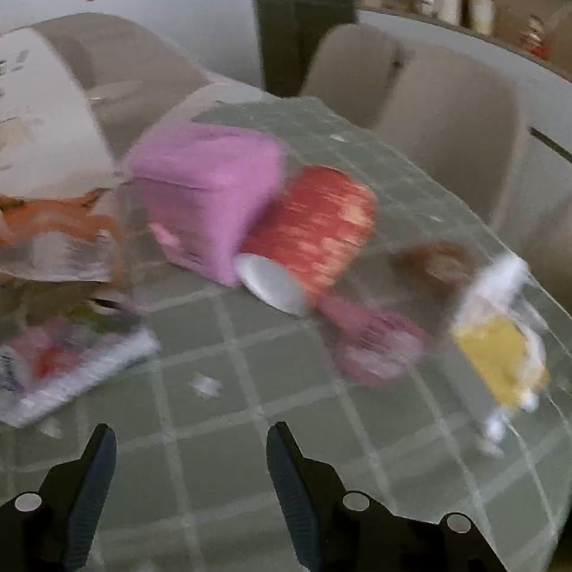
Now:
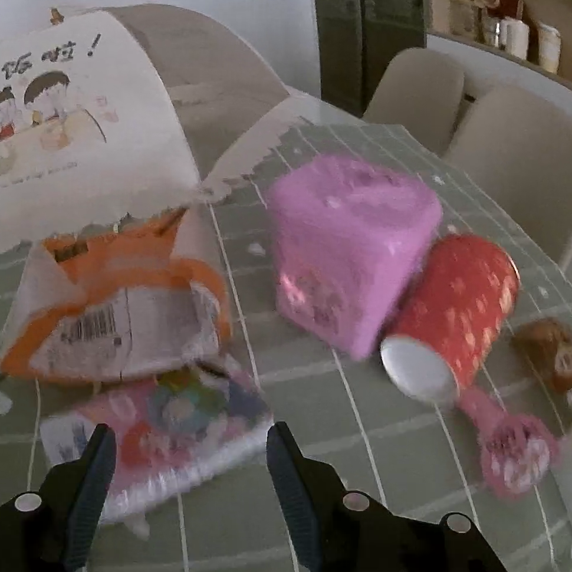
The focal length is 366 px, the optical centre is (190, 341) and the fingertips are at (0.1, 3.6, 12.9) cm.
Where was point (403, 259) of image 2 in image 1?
[235, 190]
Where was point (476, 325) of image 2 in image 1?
[314, 236]
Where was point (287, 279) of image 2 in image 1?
[160, 227]
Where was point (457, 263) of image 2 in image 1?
[299, 190]
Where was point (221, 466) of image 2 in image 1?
[107, 372]
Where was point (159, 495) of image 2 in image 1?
[61, 397]
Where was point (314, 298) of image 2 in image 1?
[181, 238]
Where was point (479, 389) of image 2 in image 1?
[343, 296]
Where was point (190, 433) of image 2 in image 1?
[83, 348]
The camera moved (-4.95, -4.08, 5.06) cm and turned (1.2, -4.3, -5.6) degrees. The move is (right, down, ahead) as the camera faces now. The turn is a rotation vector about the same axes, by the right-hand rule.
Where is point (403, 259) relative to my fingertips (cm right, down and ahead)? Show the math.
In image 1: (235, 190)
Lens distortion: too large to triangulate
Depth by eye ≈ 13.9 cm
Right of the camera ≈ 9.4 cm
Down from the camera ≈ -3.6 cm
From the fingertips = (right, down, depth) − fingertips = (9.4, -3.6, 13.9) − (0.1, 3.6, 12.9) = (9.3, -7.2, 1.0) cm
Would the fingertips close on that exact spot? no
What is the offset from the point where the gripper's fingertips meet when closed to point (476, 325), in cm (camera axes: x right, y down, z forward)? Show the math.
In image 1: (314, 236)
Lens distortion: too large to triangulate
Depth by eye ≈ 13.9 cm
Right of the camera ≈ 14.1 cm
Down from the camera ≈ -0.8 cm
From the fingertips = (right, down, depth) − fingertips = (14.1, -0.8, 13.9) − (0.1, 3.6, 12.9) = (14.0, -4.4, 1.0) cm
Would the fingertips close on that exact spot? no
